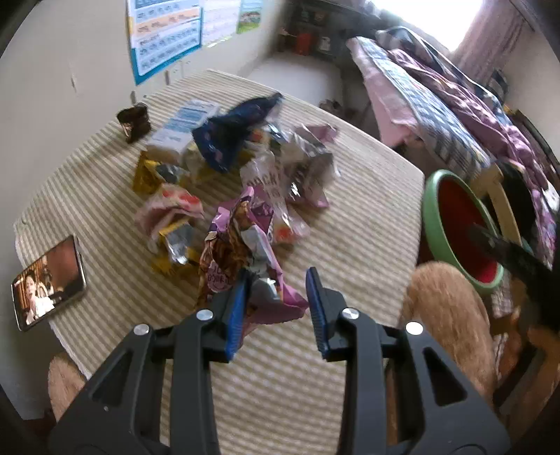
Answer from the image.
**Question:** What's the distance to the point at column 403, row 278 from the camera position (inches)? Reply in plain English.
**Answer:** Relative to the camera, the point at column 403, row 278 sits at a depth of 9.1 inches.

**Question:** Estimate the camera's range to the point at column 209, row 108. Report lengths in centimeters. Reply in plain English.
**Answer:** In this image, the depth of the point at column 209, row 108 is roughly 26.1 centimeters.

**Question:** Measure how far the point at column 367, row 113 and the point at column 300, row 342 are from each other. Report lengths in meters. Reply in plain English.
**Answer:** The estimated distance from the point at column 300, row 342 to the point at column 367, row 113 is 0.857 meters.

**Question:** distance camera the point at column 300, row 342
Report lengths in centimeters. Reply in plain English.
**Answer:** Measured from the camera, the point at column 300, row 342 is 18.0 centimeters away.

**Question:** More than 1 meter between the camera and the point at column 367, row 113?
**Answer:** No.

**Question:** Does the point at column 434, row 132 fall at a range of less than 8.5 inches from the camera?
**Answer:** No.

